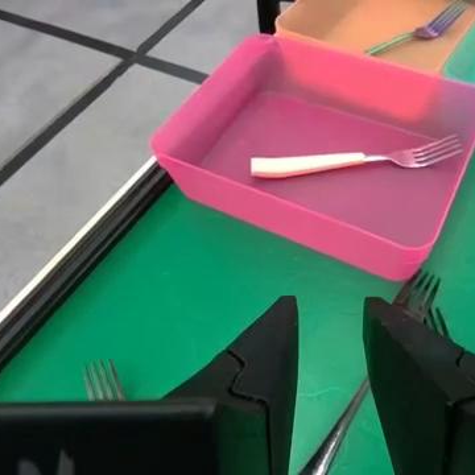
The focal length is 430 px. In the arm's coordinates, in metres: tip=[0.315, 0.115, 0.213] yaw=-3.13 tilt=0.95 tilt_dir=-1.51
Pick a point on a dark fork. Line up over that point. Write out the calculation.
Dark fork: at (338, 436)
Going straight down, the gripper lands at: (330, 449)
Error right in the image ≈ 0.006 m
Error up in the image ≈ 0.009 m
Image right, in the arm's axes = (cos(yaw), sin(yaw)) = (cos(-3.13), sin(-3.13)) = (-1.000, -0.012)
Image up, in the arm's axes = (-sin(yaw), cos(yaw)) = (0.012, -1.000)
Move = error right × image right + error up × image up = 0.006 × (-1.000, -0.012) + 0.009 × (0.012, -1.000) = (-0.006, -0.009) m
New position = tip + move = (0.315, 0.115) + (-0.006, -0.009) = (0.309, 0.106) m
Distance to move = √((-0.006)² + (-0.009)²) = 0.011 m
Lined up before moving (within 0.02 m)? 0.011 < 0.02, so yes
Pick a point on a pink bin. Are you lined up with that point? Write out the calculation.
Pink bin: at (293, 129)
Going straight down, the gripper lands at: (330, 449)
Error right in the image ≈ -0.022 m
Error up in the image ≈ 0.309 m
Image right, in the arm's axes = (cos(yaw), sin(yaw)) = (cos(-3.13), sin(-3.13)) = (-1.000, -0.012)
Image up, in the arm's axes = (-sin(yaw), cos(yaw)) = (0.012, -1.000)
Move = error right × image right + error up × image up = -0.022 × (-1.000, -0.012) + 0.309 × (0.012, -1.000) = (0.026, -0.309) m
New position = tip + move = (0.315, 0.115) + (0.026, -0.309) = (0.341, -0.194) m
Distance to move = √(0.026² + (-0.309)²) = 0.310 m
Lined up (within 0.02 m)? 0.310 ≥ 0.02, so no
